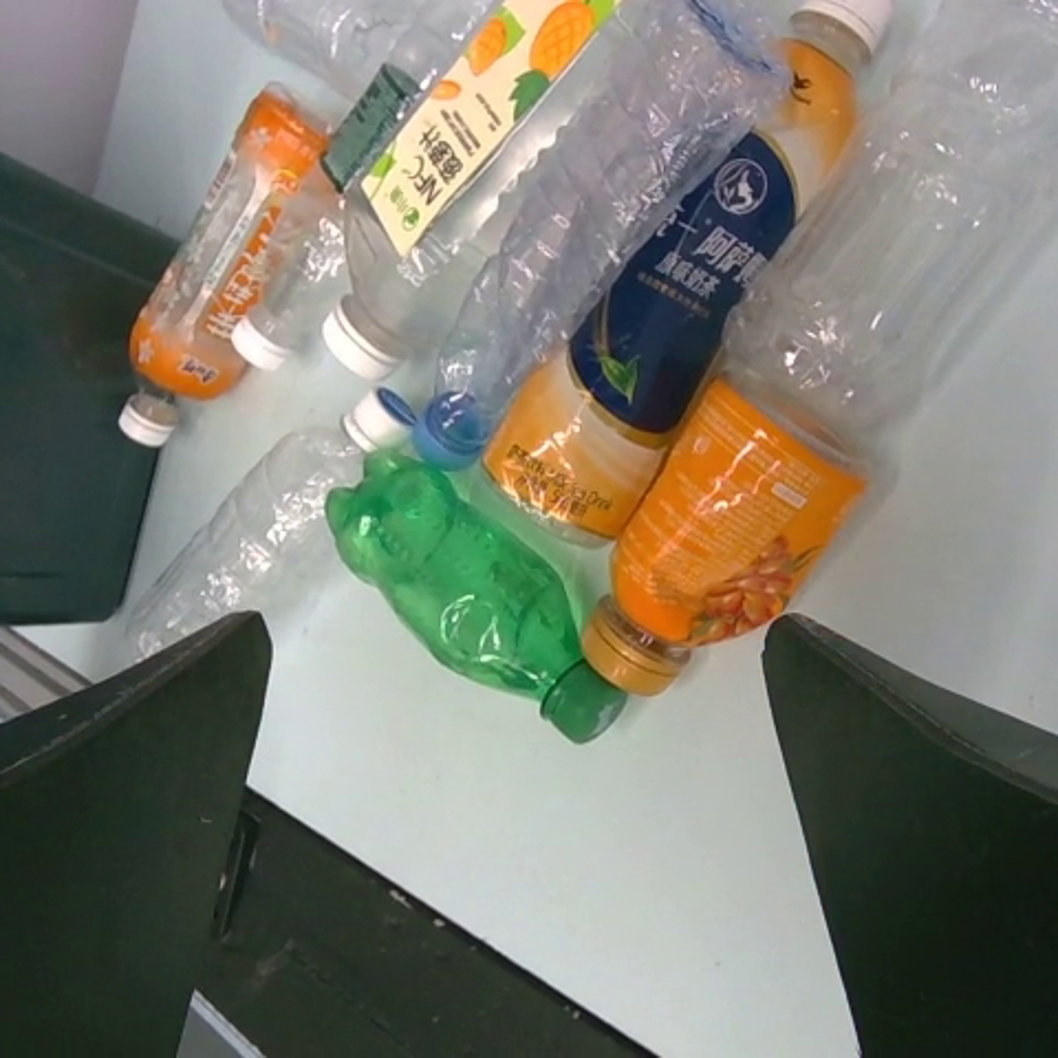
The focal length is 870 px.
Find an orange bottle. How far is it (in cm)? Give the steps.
Position in the image: (181, 342)
Edge pixels: (138, 442), (312, 115)
Apparent size = sqrt((312 - 138)^2 + (442 - 115)^2) = 370 px
Physical size: about 21.8 cm
Distance from the camera = focal length * physical size / apparent size = 870 * 21.8 / 370 = 51.3 cm
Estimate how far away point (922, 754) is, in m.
0.091
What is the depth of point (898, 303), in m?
0.269
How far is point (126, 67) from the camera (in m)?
0.666
